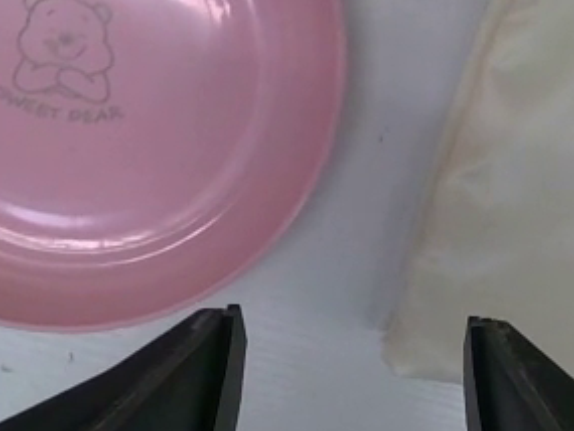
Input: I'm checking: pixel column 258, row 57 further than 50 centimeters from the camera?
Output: nope
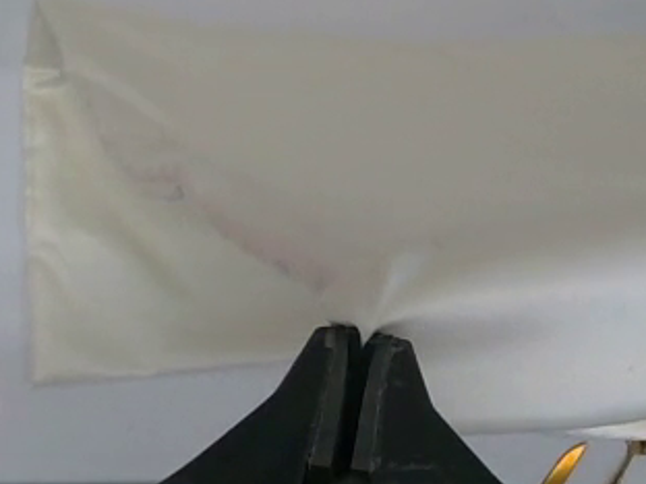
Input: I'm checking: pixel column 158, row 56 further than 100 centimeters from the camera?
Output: nope
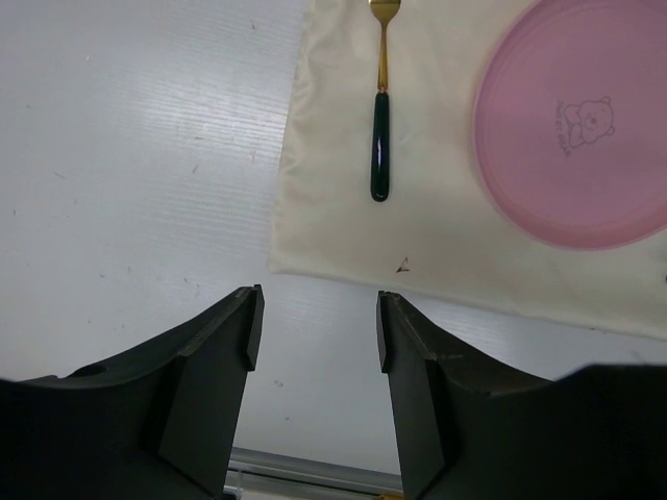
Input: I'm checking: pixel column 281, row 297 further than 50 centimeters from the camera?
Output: nope
